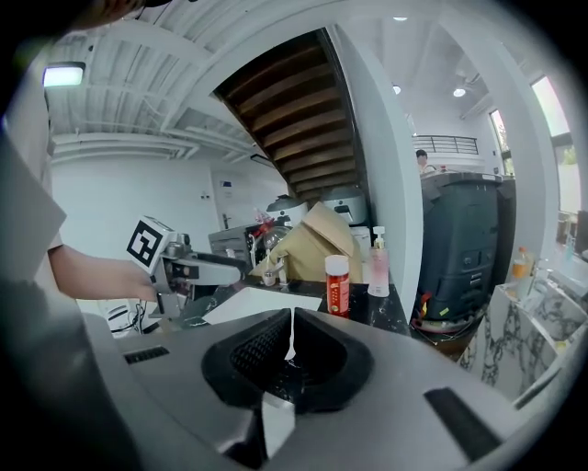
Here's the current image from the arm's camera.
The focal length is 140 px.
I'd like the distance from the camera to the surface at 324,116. about 134.7 centimeters
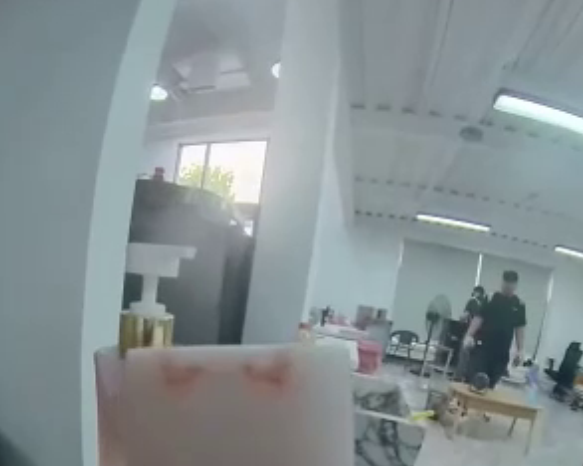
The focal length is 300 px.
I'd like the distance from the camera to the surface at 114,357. about 16.0 centimeters
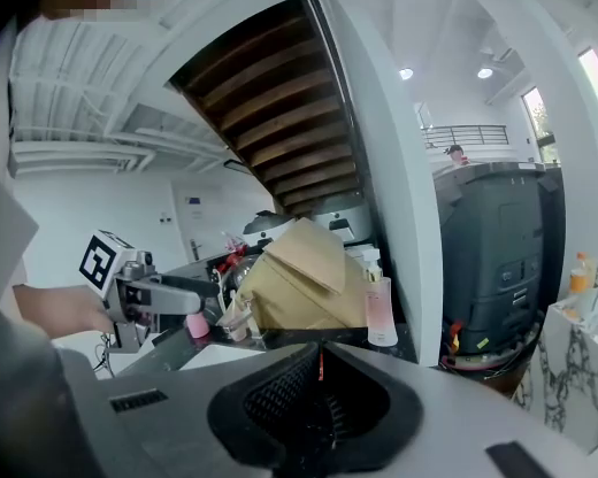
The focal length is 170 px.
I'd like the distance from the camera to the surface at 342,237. about 144.5 centimeters
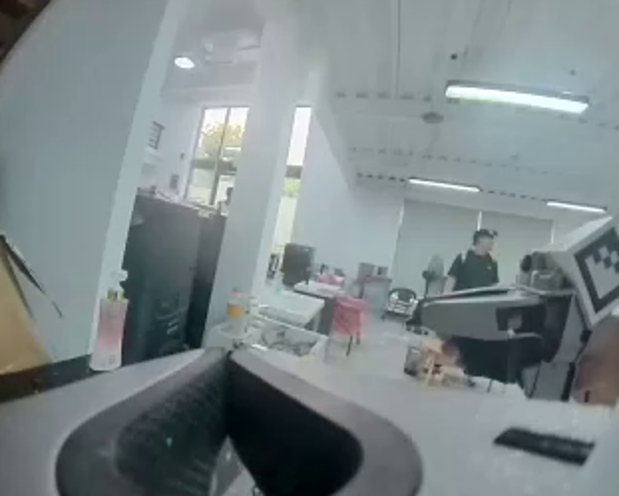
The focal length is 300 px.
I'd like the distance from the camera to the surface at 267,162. about 169.3 centimeters
